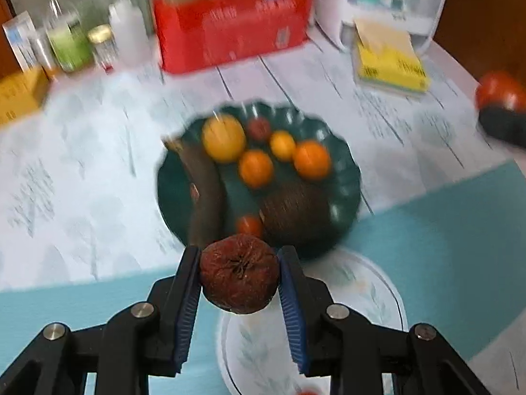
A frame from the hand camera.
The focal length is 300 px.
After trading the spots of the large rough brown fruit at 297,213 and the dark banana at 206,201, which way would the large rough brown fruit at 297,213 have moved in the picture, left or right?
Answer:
Left.
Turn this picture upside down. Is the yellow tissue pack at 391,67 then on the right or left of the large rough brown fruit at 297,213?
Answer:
Left.
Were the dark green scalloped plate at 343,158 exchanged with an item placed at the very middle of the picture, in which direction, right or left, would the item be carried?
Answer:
Right.
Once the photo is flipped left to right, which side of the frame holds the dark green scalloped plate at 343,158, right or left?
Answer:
Left.
